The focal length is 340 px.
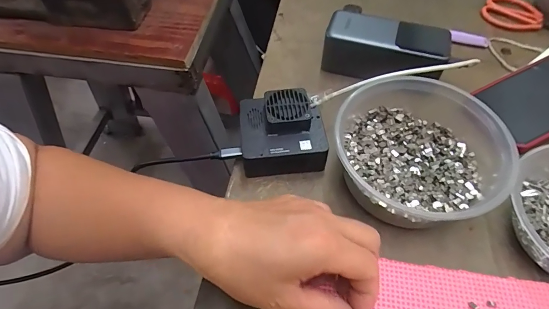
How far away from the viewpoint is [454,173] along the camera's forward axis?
29.5 cm

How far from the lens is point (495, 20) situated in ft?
1.53

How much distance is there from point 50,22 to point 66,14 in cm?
3.8

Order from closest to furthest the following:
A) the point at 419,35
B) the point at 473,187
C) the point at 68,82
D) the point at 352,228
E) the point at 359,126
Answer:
the point at 352,228 → the point at 473,187 → the point at 359,126 → the point at 419,35 → the point at 68,82

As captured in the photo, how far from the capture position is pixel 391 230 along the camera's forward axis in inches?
11.47

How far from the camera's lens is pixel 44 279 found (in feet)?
3.04

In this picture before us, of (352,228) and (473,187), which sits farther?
(473,187)

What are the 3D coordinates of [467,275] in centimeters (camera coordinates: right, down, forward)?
(14.5, 9.1, 25.6)

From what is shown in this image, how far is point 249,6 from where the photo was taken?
1251mm

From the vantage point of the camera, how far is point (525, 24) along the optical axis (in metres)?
0.45

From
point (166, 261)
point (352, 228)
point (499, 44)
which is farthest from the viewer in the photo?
point (166, 261)

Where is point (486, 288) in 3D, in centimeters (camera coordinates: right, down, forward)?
(15.5, 9.8, 25.0)

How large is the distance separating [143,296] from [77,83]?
79.6 centimetres

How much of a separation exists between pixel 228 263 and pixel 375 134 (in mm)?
180

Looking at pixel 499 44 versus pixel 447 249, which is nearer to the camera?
pixel 447 249

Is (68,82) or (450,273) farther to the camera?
(68,82)

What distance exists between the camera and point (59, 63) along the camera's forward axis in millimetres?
519

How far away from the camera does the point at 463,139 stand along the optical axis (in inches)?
12.07

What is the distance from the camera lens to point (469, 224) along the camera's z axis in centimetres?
29.3

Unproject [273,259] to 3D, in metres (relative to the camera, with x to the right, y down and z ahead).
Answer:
(-0.001, 0.061, 0.198)

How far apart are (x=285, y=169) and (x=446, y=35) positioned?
0.775ft

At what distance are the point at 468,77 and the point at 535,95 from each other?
7.5 centimetres

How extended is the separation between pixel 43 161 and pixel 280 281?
225 millimetres
